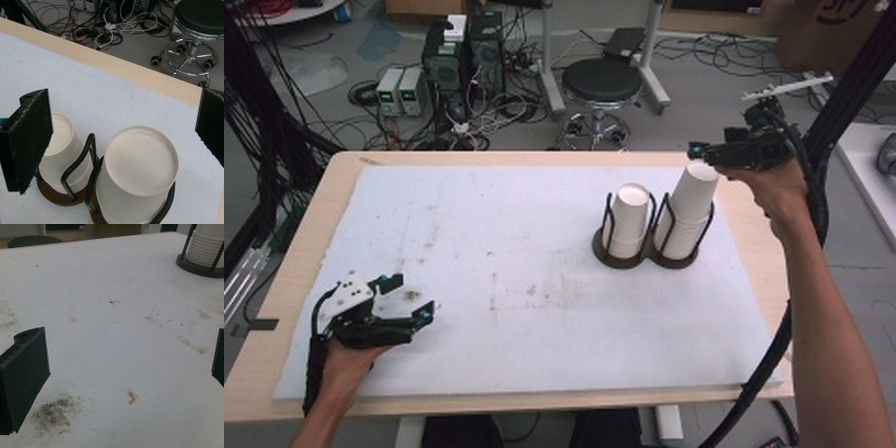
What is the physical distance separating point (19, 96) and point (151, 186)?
0.38m

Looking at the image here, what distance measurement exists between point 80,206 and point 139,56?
4.406 ft

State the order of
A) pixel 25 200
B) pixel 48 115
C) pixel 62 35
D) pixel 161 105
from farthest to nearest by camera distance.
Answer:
pixel 62 35 > pixel 161 105 > pixel 25 200 > pixel 48 115

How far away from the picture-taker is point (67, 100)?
0.42 m

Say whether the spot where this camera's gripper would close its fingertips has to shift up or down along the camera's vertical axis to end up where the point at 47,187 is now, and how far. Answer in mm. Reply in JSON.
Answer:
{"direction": "down", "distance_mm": 111}

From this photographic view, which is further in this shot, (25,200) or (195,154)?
(195,154)

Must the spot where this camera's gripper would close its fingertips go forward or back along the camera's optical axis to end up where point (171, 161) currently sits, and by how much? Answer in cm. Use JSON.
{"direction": "forward", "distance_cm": 3.1}

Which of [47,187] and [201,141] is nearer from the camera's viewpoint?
[47,187]

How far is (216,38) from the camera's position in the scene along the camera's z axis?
3.135 feet

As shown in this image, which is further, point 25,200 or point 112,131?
point 112,131

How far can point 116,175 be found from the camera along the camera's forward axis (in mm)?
136

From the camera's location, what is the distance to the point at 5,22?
0.59m

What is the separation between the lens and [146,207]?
0.494ft

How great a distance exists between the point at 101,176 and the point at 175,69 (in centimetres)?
128.2

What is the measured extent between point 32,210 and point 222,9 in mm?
1170

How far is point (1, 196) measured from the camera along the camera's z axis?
31.8 centimetres

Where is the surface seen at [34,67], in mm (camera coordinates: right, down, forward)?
(-183, -104, 470)

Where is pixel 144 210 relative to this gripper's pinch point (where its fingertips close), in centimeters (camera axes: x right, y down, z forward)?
(1.8, 6.8, 4.4)

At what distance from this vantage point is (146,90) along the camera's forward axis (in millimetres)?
427

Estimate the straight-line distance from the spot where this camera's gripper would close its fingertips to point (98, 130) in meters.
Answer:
0.27

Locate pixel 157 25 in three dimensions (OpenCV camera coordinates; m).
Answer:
(0.374, -0.715, 1.681)

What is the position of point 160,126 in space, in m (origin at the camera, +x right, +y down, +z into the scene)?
(0.090, 0.027, 0.380)

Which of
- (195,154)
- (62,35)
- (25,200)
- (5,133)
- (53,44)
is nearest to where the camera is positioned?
(5,133)

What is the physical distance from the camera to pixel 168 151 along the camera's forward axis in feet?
0.48

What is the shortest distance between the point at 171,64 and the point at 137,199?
1.33 metres

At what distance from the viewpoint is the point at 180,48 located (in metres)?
1.49

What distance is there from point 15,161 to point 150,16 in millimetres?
1899
